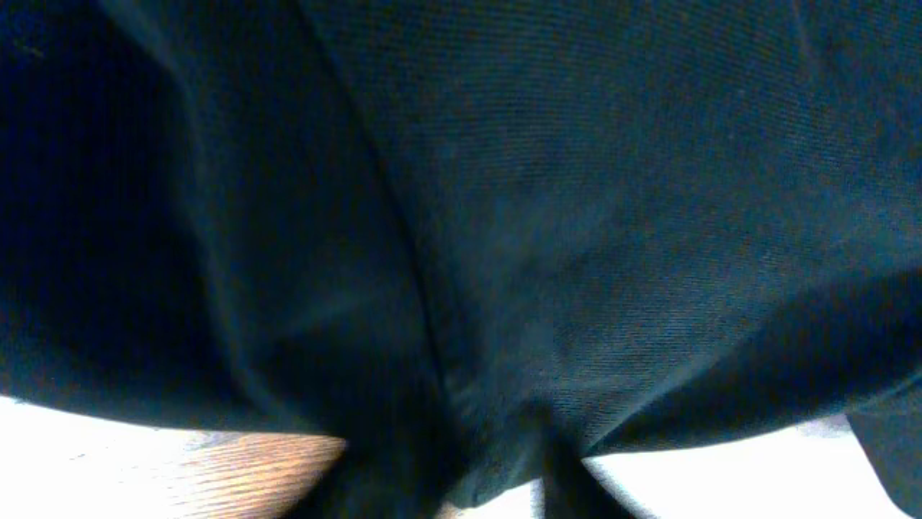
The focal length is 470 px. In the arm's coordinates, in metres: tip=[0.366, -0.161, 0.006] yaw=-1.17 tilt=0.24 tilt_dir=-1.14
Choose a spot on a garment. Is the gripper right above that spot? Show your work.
Garment: pixel (392, 222)
Spot straight below the gripper: (441, 372)
Error right in the image ~ -0.009 m
Error up in the image ~ 0.038 m
Image right, in the arm's axes = (cos(yaw), sin(yaw)) = (cos(-1.17), sin(-1.17)) = (0.390, -0.921)
Image up, in the arm's axes = (-sin(yaw), cos(yaw)) = (0.921, 0.390)
Move = error right * image right + error up * image up = -0.009 * (0.390, -0.921) + 0.038 * (0.921, 0.390) = (0.031, 0.023) m
Target = tip + move = (0.366, -0.161) + (0.031, 0.023) = (0.397, -0.138) m
Length of the move = sqrt(0.031**2 + 0.023**2) = 0.039 m
Lined up (within 0.02 m)? 0.039 >= 0.02, so no
